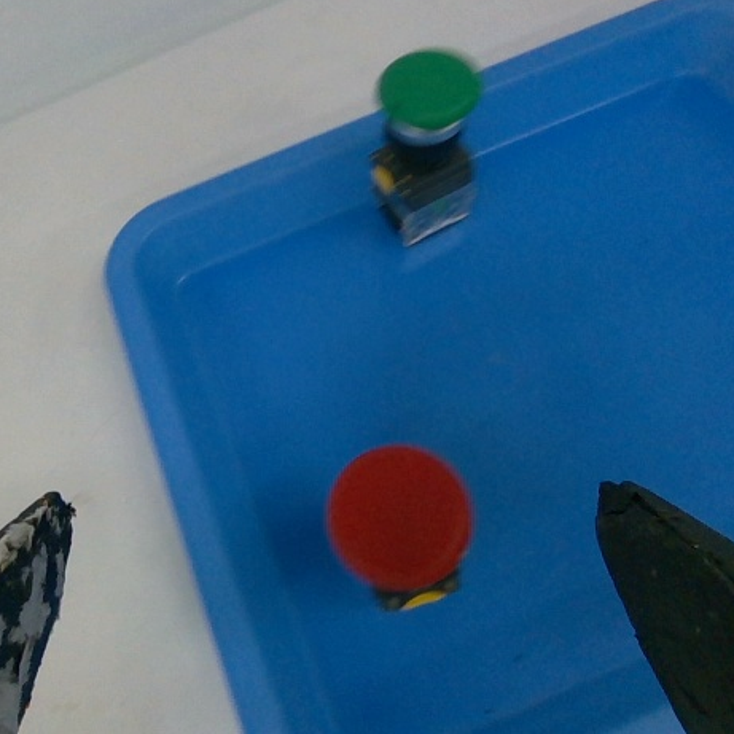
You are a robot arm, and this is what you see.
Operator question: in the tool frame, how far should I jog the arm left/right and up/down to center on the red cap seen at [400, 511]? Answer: Move 2.1cm right and 4.6cm down.
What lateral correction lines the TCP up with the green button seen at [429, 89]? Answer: Looks like 4.3cm right.
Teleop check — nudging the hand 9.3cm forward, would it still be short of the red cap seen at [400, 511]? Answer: No
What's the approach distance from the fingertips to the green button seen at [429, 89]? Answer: The green button seen at [429, 89] is 17.2cm ahead.
